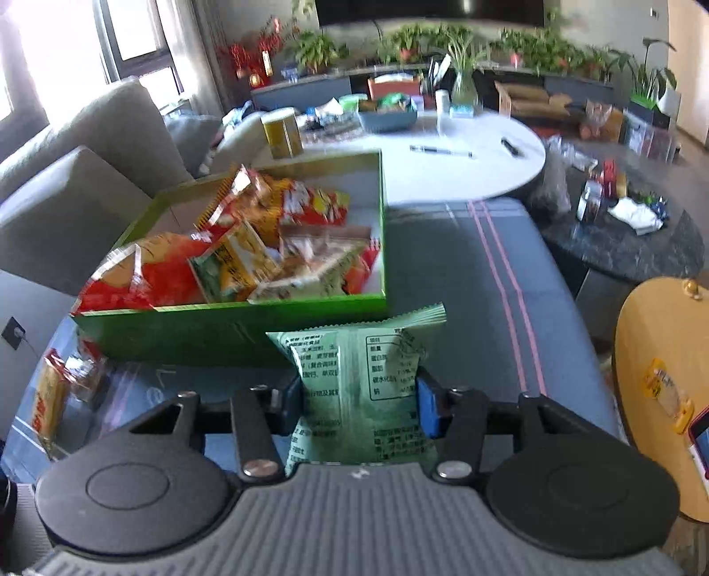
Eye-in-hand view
Given the green snack packet seen at (359, 377) and the spot at pixel (360, 54), return the one closer to the camera.
(a) the green snack packet seen at (359, 377)
(b) the spot at pixel (360, 54)
a
How much more remote from the camera is the blue cloth seen at (465, 288) than the green box seen at (231, 328)? Round it.
2 inches
Is the distance from the camera to the white round table seen at (465, 146) smaller than the distance from the camera to the spot at pixel (600, 82)?
(a) No
(b) Yes
b
Seen from the camera, which is farther off, the dark marble table seen at (621, 248) or the spot at pixel (184, 204)?
(a) the dark marble table seen at (621, 248)
(b) the spot at pixel (184, 204)
a
Quick one: how much further out is the spot at pixel (146, 149) than the spot at pixel (123, 309)?
(a) 7 inches
(b) 3 inches
(c) 4 inches
a
Along the viewing direction, how far away is the spot at pixel (202, 302)?
(a) 9 inches
(b) 39 inches
(c) 18 inches
a
